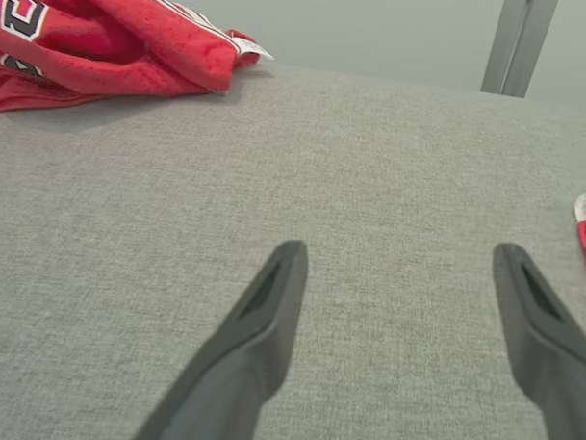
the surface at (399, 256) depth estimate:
9in.
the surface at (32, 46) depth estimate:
12in.
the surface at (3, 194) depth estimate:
11in.
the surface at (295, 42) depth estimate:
29in.
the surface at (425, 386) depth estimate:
7in.
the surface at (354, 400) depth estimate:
7in.
